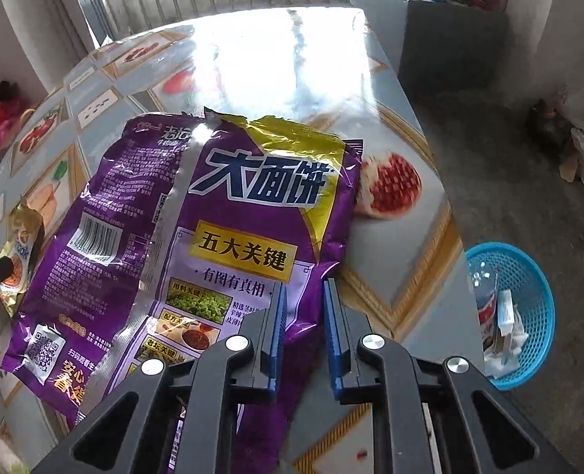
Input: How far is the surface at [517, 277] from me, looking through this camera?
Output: 402mm
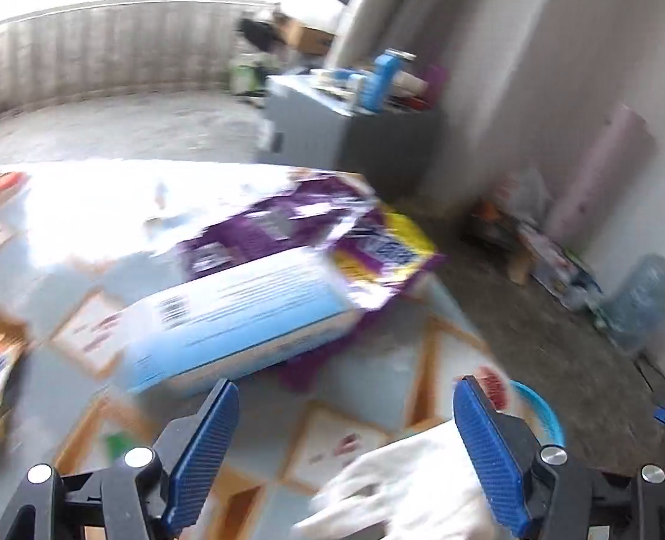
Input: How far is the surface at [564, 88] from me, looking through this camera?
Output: 1196mm
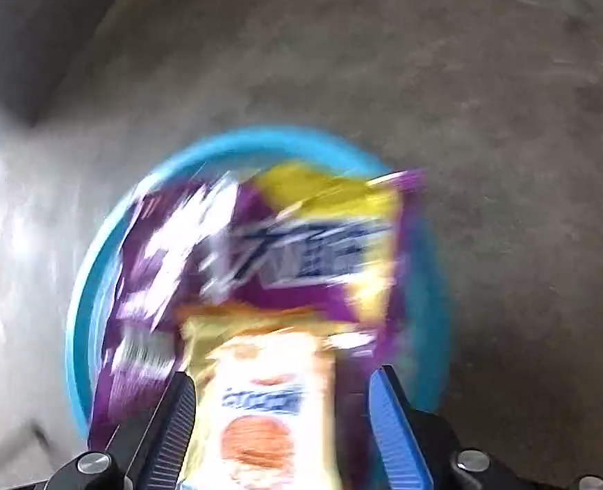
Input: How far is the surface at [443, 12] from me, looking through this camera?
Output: 529mm
